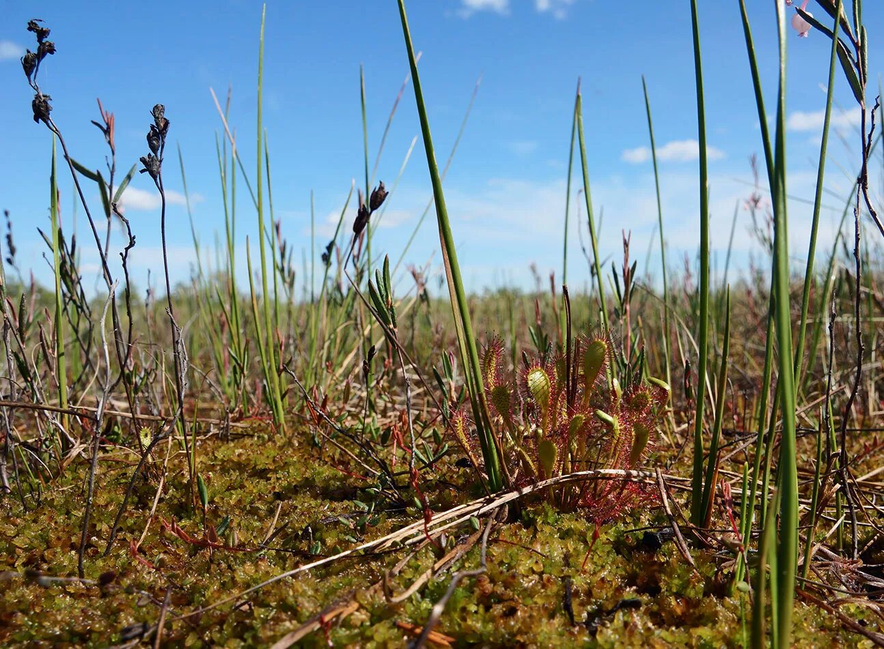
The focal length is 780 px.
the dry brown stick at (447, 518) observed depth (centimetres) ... 27.4
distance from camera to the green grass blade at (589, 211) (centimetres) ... 32.4
